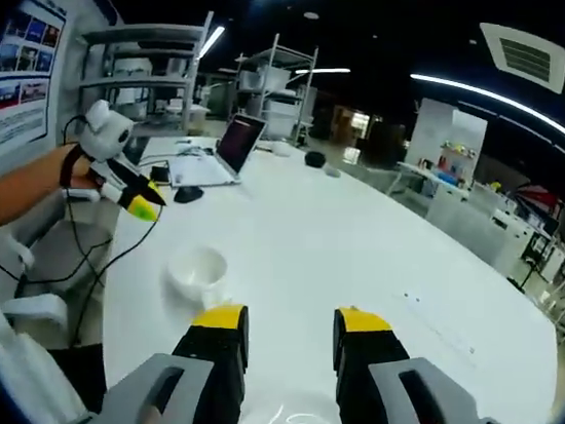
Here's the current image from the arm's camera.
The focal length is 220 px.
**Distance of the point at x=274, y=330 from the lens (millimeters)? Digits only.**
312

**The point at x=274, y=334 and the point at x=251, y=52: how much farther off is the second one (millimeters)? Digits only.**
3561

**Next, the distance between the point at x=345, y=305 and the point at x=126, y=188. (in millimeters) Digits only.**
430

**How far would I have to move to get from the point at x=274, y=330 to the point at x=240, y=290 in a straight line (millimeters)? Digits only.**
101

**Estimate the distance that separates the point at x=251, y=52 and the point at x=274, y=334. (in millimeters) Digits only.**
5213

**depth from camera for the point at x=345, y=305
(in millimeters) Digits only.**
383

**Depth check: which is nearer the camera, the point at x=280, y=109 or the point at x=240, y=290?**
point at x=240, y=290

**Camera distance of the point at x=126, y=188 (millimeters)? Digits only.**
259

